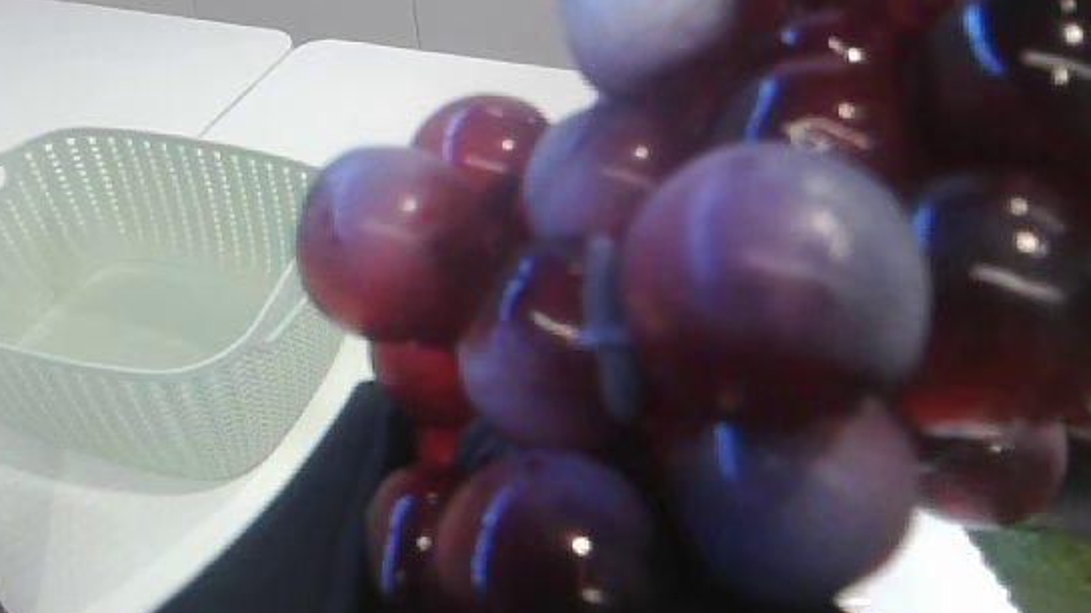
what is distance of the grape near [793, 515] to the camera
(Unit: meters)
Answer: About 0.067 m.
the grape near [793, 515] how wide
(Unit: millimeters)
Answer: It measures about 16 mm.
